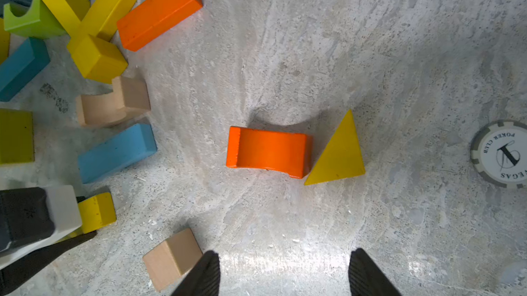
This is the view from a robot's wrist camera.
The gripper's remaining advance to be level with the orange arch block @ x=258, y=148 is nine centimetres.
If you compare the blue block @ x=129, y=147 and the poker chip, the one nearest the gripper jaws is the poker chip.
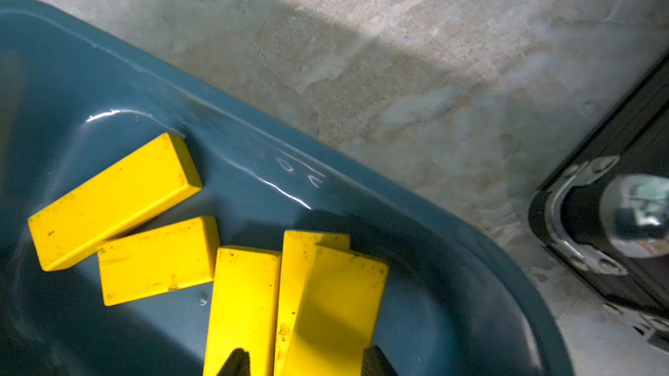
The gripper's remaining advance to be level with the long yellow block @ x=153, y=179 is six centimetres.
